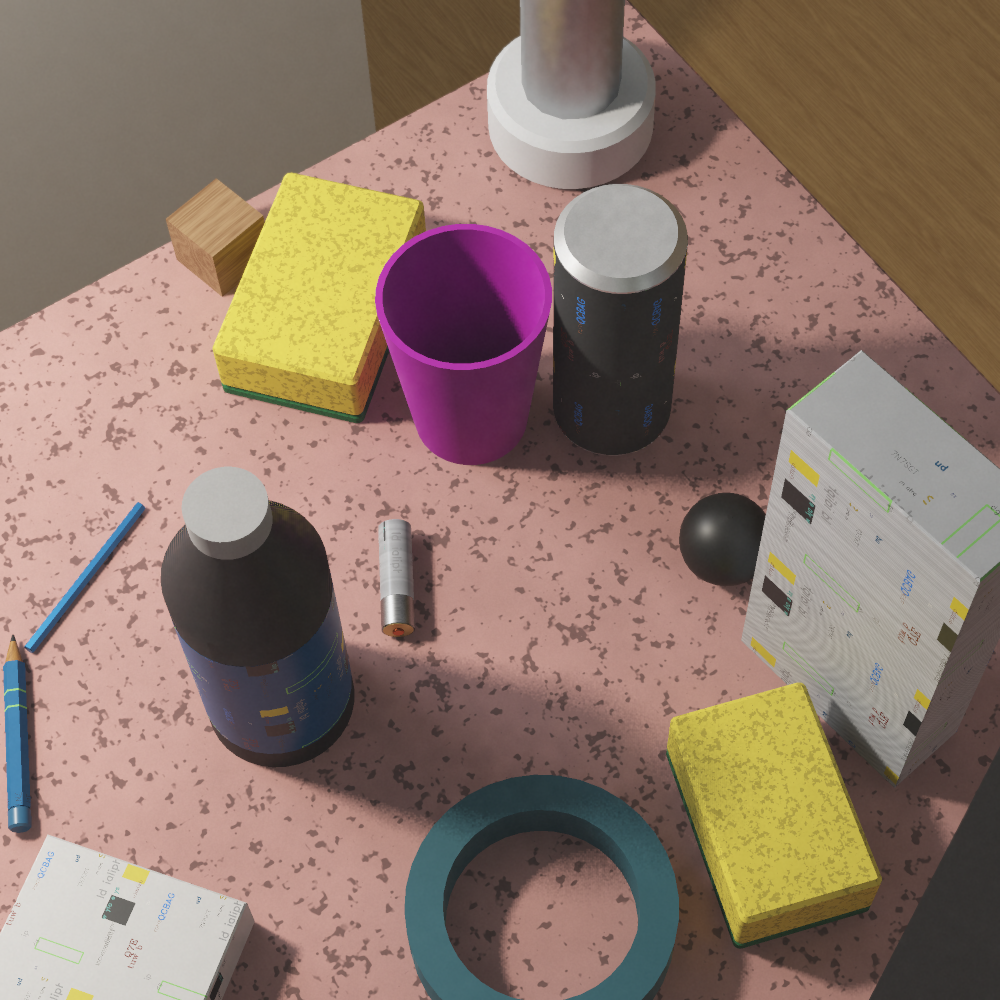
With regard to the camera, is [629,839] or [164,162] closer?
[629,839]

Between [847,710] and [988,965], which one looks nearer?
[988,965]

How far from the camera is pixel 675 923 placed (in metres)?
0.77

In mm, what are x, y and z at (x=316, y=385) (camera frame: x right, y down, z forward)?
(-81, -50, 889)

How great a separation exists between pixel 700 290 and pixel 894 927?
31.1cm

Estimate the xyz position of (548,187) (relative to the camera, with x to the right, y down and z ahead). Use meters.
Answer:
(0.023, -0.151, 0.972)

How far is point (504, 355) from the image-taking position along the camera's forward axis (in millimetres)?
812

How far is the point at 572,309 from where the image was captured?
80.8 cm

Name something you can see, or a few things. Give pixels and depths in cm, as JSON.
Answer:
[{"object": "sponge", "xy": [771, 815], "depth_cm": 77.8}]

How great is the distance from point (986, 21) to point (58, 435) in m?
1.46

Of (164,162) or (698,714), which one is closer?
(698,714)

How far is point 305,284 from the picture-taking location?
0.90 metres

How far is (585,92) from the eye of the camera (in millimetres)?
932

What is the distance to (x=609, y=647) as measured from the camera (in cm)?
85.3

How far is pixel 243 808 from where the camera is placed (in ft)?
2.70

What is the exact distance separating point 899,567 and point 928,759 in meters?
0.16

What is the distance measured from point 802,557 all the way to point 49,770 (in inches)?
12.67

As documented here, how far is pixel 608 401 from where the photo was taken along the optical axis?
85.4 cm
